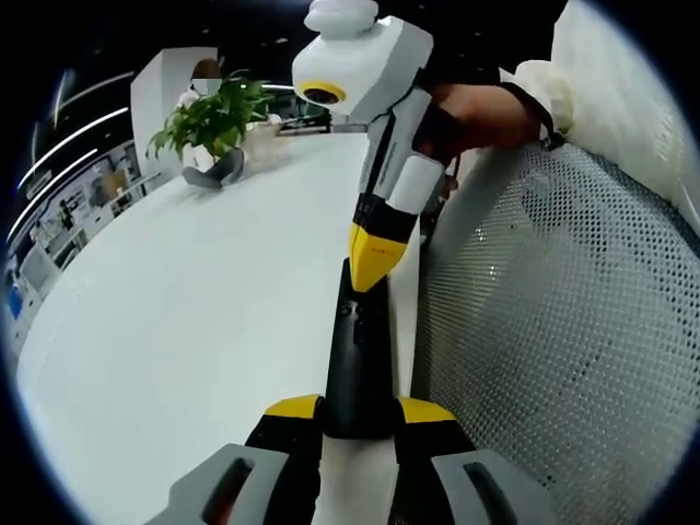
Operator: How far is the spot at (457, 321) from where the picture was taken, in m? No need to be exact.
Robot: 0.15 metres, roughly.
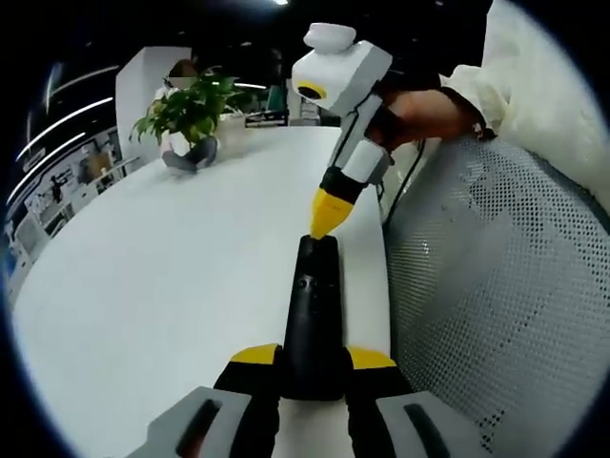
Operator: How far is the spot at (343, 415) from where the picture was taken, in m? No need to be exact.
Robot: 0.09 metres, roughly.
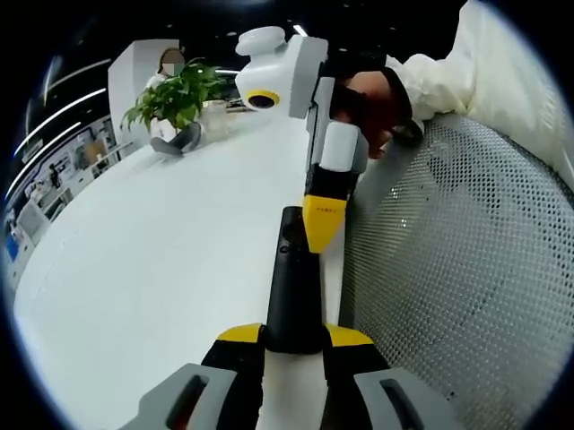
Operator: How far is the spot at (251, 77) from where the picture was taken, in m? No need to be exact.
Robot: 0.11 metres, roughly.
